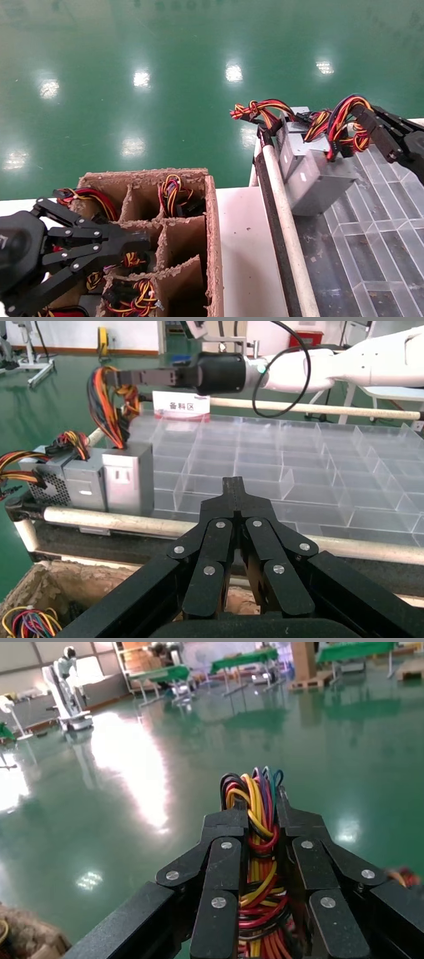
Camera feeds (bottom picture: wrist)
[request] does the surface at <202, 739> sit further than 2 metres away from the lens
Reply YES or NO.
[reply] YES.
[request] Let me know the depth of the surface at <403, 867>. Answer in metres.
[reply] Close to 1.88 metres.
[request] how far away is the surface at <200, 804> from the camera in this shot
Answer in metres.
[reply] 3.13 metres from the camera.
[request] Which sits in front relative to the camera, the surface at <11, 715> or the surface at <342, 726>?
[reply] The closer one is the surface at <342, 726>.
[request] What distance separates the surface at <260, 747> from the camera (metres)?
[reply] 4.17 metres or so.
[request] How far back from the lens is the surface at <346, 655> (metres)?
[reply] That's 6.31 metres.
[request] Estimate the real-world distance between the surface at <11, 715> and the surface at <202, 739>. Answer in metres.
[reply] They're about 4.69 metres apart.
